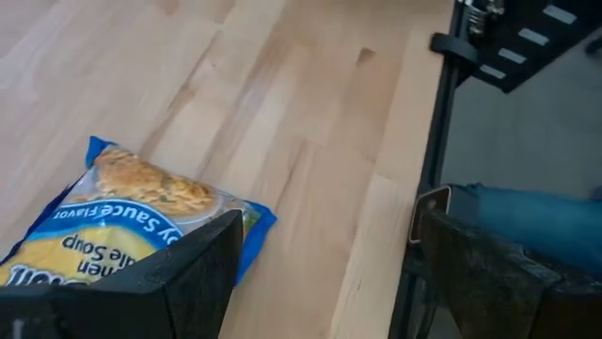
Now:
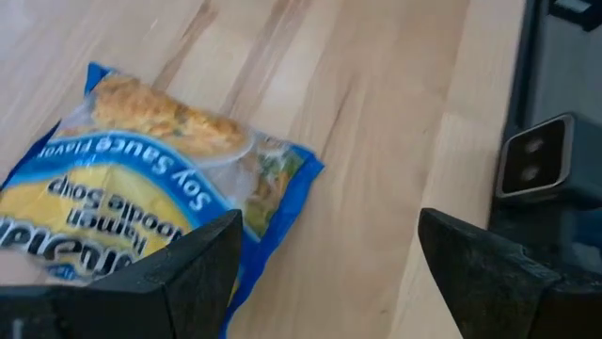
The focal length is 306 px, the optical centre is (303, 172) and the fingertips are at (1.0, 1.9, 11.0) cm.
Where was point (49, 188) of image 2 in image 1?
[62, 244]
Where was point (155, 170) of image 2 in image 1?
[146, 229]
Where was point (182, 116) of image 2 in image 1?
[167, 184]
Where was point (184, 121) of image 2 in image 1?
[168, 188]
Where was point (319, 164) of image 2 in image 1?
[273, 217]
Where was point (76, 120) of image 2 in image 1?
[83, 188]
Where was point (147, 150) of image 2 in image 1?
[140, 213]
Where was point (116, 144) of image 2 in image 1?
[116, 210]
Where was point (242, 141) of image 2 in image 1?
[212, 203]
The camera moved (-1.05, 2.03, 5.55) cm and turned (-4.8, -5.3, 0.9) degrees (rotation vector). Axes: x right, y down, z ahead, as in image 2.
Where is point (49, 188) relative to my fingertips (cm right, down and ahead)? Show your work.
Match in image 1: (62, 244)
Lens distortion: small
Without the rotation = (62, 244) rotated by (4.8, 5.3, -0.9) degrees = (109, 217)
Parallax in x = 109 - 49 = 60 px
Pixels from centre = 109 - 303 = -194 px
Depth = (focal length · move right - pixels from centre · move ahead) / parallax = (306 · (-1.05) - (-194) · 5.55) / 60 = (-321.3 - (-1076.7)) / 60 = 755.4 / 60 = 12.6 cm
Right of the camera ≈ -10.6 cm
Down from the camera ≈ 0.7 cm
From the fingertips = (right, down, depth) - fingertips = (-10.6, 0.7, 12.6) - (1.0, 1.9, 11.0) = (-11.6, -1.2, 1.6) cm
Would the fingertips close on that exact spot? no
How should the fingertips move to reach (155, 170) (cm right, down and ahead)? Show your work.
Match in image 1: (146, 229)
Lens distortion: small
Without the rotation = (146, 229) rotated by (4.8, 5.3, -0.9) degrees = (183, 203)
Parallax in y = 203 - 170 = 33 px
Pixels from centre = 203 - 172 = 31 px
Depth = (focal length · move down - pixels from centre · move ahead) / parallax = (306 · 2.03 - 31 · 5.55) / 33 = (621.18 - 172.05) / 33 = 449.13 / 33 = 13.6 cm
Right of the camera = (x - centre x) · depth / focal length = (155 - 303) · 13.6 / 306 = -6.6 cm
Down from the camera = (y - centre y) · depth / focal length = (170 - 172) · 13.6 / 306 = -0.1 cm
From the fingertips = (right, down, depth) - fingertips = (-6.6, -0.1, 13.6) - (1.0, 1.9, 11.0) = (-7.6, -2.0, 2.6) cm
Would the fingertips close on that exact spot? no
